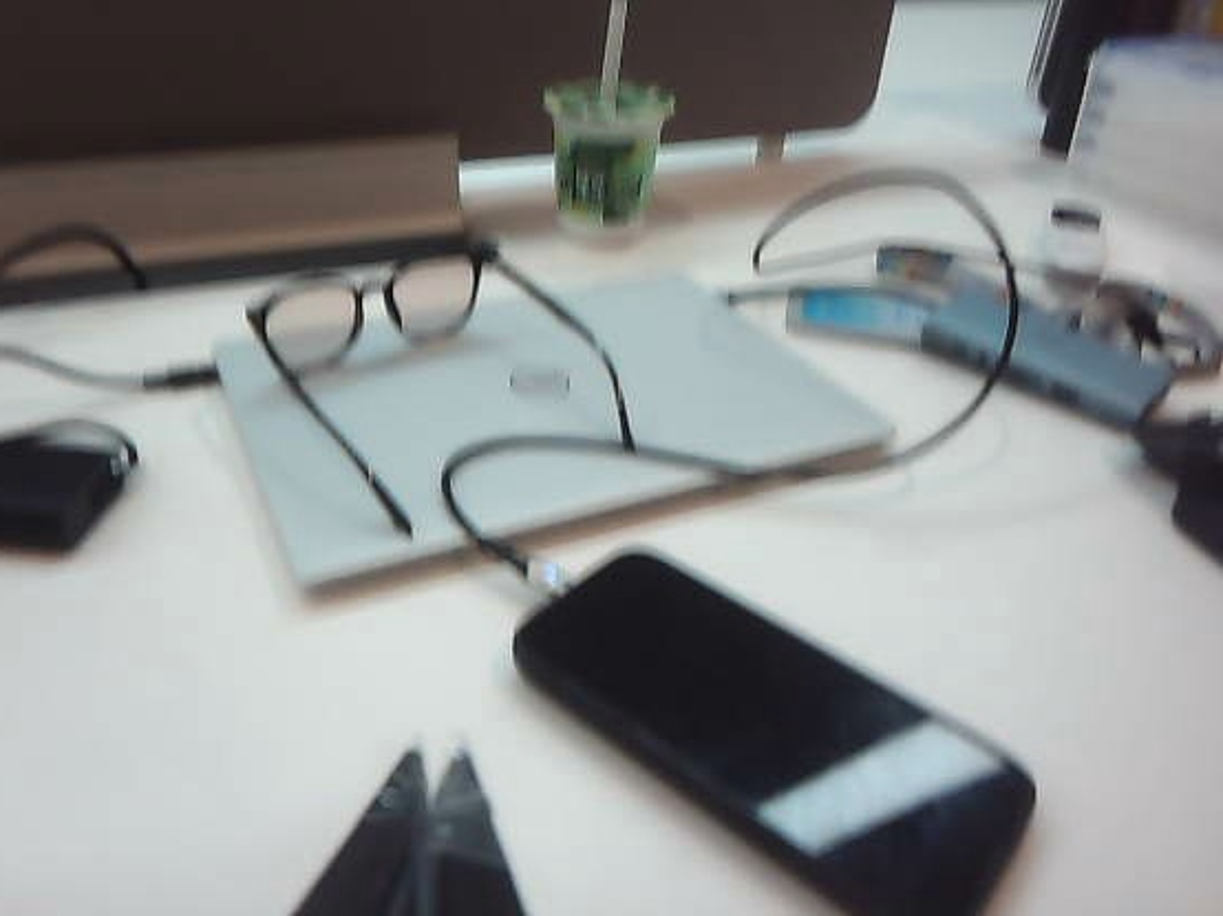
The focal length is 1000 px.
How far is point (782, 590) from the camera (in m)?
0.405
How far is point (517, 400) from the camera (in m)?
0.503
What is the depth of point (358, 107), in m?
0.746
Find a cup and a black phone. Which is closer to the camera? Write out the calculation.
Cup: at (608, 142), depth ≈ 67.3 cm
Black phone: at (886, 804), depth ≈ 30.4 cm
Depths: 30.4 < 67.3
Answer: black phone
